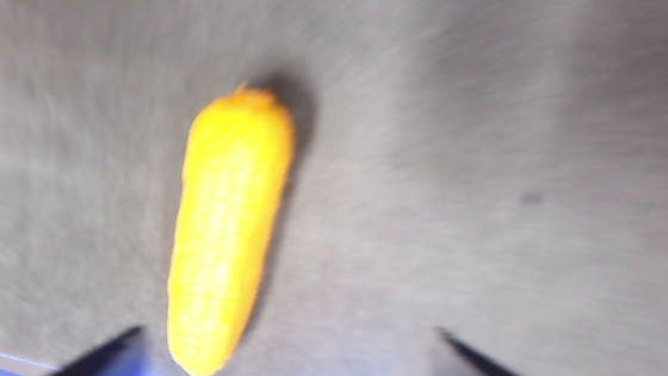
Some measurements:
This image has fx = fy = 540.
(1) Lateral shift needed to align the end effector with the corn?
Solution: 28 millimeters left
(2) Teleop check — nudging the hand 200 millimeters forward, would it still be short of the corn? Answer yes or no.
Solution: No
